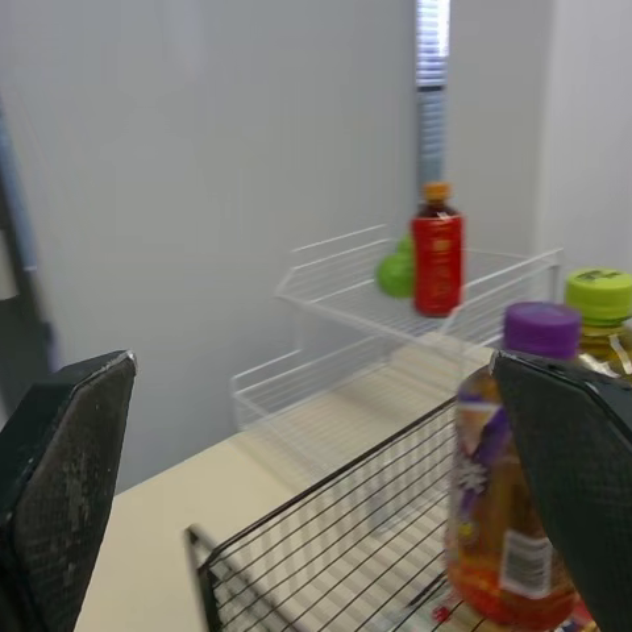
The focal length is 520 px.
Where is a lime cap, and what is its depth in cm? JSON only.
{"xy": [603, 292], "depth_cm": 24.0}
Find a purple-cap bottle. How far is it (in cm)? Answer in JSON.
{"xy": [539, 328], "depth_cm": 20.6}
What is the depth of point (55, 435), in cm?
6.8
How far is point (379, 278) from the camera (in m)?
0.683
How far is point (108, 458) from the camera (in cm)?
8.5
